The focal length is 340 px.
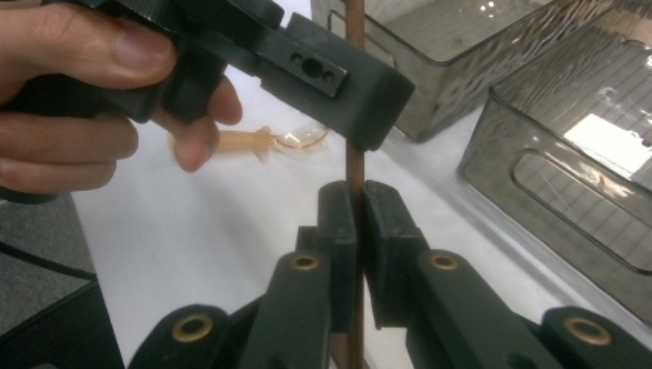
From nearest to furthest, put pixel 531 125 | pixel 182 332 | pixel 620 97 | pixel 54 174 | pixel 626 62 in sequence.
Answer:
pixel 182 332
pixel 54 174
pixel 531 125
pixel 620 97
pixel 626 62

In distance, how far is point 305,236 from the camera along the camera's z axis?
3.38 inches

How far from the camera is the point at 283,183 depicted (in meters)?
0.25

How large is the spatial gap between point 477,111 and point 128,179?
0.29 metres

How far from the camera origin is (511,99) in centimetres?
21.9

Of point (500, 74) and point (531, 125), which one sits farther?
point (500, 74)

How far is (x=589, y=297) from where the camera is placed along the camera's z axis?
19.6 centimetres

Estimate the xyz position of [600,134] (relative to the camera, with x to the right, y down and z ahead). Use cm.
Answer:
(21.6, -3.9, 26.1)

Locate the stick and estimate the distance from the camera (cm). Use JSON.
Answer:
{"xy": [355, 165], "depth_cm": 9.5}

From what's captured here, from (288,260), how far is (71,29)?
10.3 cm

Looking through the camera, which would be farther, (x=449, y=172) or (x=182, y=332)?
(x=449, y=172)

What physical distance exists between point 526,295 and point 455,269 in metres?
0.17

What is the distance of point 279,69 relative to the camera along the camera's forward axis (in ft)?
0.33

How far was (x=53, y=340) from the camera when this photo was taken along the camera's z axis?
0.31 meters

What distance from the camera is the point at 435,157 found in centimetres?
25.9

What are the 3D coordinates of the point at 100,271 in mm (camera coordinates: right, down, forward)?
(-149, 57, 220)

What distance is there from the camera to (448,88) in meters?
0.23

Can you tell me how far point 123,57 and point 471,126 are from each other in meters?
0.25
